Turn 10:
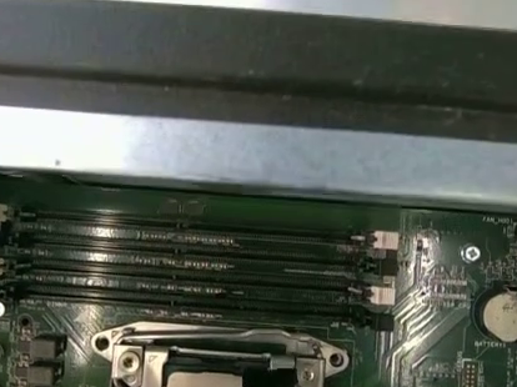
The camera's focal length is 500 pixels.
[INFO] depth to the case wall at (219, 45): 52 mm
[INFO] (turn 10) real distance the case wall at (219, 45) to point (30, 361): 184 mm
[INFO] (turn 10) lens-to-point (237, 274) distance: 198 mm
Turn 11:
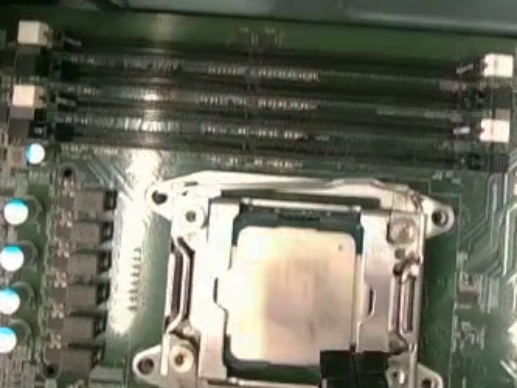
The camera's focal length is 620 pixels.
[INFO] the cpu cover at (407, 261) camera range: 200 mm
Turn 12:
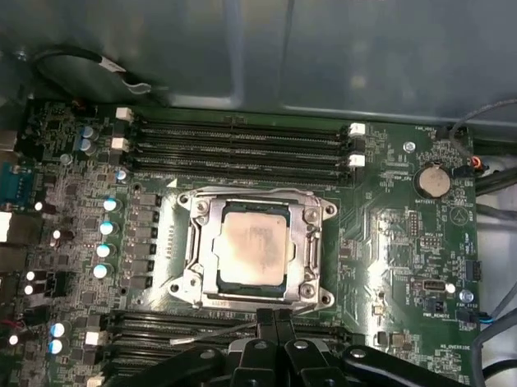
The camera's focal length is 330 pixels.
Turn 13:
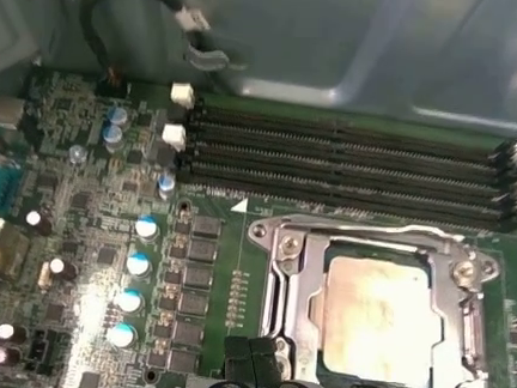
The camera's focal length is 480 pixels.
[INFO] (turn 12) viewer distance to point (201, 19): 143 mm
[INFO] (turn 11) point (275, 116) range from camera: 206 mm
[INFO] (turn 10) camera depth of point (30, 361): 192 mm
